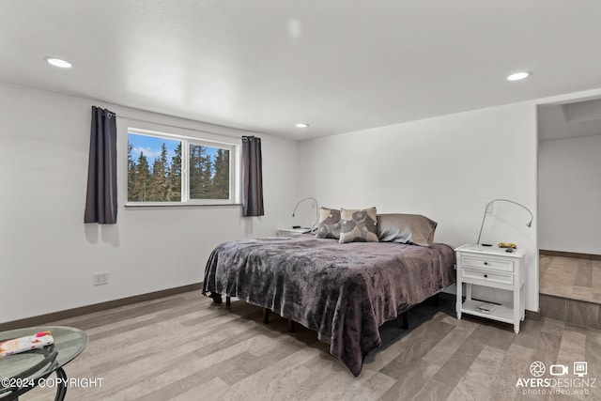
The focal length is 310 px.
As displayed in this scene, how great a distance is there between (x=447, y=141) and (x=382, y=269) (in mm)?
2119

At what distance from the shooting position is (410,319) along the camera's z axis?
3082 mm

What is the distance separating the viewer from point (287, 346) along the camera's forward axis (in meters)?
2.52

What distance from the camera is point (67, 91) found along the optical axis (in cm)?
298

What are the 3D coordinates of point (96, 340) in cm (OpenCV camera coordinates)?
(-170, 116, 260)

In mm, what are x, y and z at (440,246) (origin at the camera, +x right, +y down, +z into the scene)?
(1511, 495, 3367)

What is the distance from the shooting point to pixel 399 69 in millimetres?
2418

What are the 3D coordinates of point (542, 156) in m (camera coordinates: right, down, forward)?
(4.17, -0.76, 5.39)

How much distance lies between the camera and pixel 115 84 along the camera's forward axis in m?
2.77

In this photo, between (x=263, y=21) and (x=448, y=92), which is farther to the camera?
(x=448, y=92)

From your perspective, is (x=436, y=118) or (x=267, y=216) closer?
(x=436, y=118)

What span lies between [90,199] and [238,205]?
186 centimetres

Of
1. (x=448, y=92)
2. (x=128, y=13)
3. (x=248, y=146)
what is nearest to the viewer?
(x=128, y=13)

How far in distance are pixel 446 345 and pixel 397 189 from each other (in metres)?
2.12

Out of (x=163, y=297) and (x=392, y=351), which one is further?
(x=163, y=297)

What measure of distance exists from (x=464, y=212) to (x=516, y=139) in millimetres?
922

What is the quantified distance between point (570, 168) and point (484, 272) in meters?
3.63

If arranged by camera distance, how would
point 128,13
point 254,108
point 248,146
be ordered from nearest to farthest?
point 128,13
point 254,108
point 248,146

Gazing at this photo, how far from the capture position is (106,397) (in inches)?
73.0

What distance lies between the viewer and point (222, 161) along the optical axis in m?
4.57

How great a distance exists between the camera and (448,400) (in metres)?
1.83

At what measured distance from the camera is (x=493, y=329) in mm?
2861

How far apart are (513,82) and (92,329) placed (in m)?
4.28
